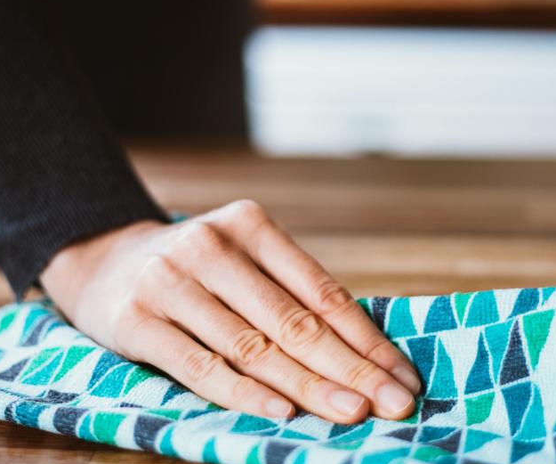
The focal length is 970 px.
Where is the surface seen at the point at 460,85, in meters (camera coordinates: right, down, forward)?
(0.48, -0.38, 2.53)

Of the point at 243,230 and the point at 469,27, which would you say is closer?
the point at 243,230

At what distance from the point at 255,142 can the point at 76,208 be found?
2.29 ft

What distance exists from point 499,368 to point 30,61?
1.22ft

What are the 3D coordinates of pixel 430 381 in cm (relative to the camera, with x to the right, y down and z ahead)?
(7, 7, 45)

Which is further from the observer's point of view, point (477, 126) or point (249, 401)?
point (477, 126)

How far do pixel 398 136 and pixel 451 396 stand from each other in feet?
7.31

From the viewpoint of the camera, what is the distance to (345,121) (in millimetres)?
2647

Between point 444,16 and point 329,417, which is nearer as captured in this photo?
point 329,417

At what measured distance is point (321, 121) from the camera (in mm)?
2671

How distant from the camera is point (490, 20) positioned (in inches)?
87.8

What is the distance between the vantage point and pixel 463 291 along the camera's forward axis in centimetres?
63

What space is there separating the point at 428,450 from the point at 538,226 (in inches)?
16.7

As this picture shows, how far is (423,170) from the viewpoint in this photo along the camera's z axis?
37.8 inches

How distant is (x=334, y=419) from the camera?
43 cm

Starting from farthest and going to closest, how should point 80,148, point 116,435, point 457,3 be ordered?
point 457,3 → point 80,148 → point 116,435

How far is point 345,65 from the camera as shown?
105 inches

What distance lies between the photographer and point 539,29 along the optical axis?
226 centimetres

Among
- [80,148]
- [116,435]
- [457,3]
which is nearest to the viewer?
[116,435]

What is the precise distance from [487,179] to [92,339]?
511mm

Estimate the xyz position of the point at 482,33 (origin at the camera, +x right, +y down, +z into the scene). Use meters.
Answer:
(0.51, -0.49, 2.39)

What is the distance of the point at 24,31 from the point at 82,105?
6cm

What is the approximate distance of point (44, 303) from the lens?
61 centimetres
